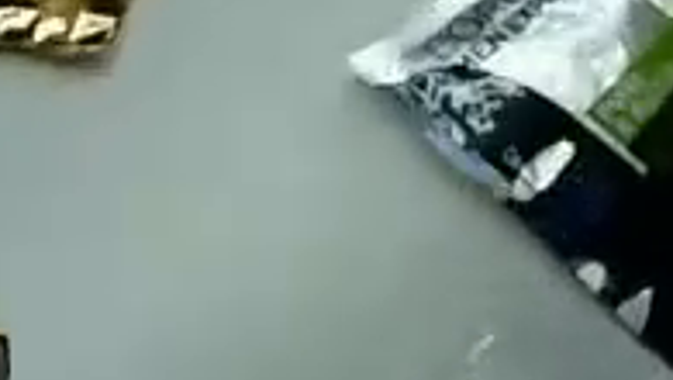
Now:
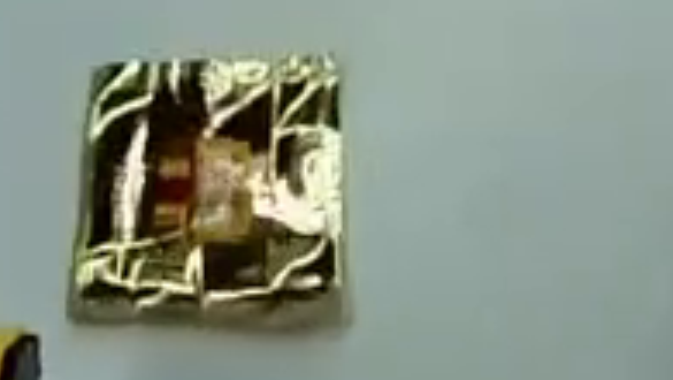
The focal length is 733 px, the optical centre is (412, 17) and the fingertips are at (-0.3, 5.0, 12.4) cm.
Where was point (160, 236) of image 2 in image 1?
[20, 7]
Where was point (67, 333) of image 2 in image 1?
out of view
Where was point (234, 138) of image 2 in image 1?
out of view
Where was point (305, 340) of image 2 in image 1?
[86, 71]
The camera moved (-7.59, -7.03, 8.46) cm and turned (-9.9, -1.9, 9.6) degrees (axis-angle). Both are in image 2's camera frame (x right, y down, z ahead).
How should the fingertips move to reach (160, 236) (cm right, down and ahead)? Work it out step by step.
Same point in image 1: (20, 7)
Lens distortion: significant, but it mostly cancels in the depth
Without the rotation = (20, 7) rotated by (9.9, 1.9, -9.6) degrees = (40, -56)
Disparity in y = -56 - 236 = -292 px
Pixels from centre = -56 - 17 = -73 px
Depth = (focal length × move down - pixels from centre × move ahead) / disparity = (733 × (-7.03) - (-73) × 8.46) / (-292) = (-5152.99 - (-617.58)) / (-292) = -4535.41 / (-292) = 15.5 cm
Right of the camera ≈ -5.8 cm
Down from the camera ≈ 5.0 cm
From the fingertips = (right, down, depth) - fingertips = (-5.8, 5.0, 15.5) - (-0.3, 5.0, 12.4) = (-5.5, 0.0, 3.1) cm
If I closed now, would that point be between the fingertips? no
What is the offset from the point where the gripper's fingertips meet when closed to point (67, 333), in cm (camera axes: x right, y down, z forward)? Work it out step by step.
Same point in image 1: out of view, so can't triangulate
Depth ≈ 14.0 cm
Right of the camera ≈ -7.7 cm
Down from the camera ≈ 7.1 cm
From the fingertips = (right, down, depth) - fingertips = (-7.7, 7.1, 14.0) - (-0.3, 5.0, 12.4) = (-7.4, 2.1, 1.6) cm
If I closed now, would that point be between the fingertips? no
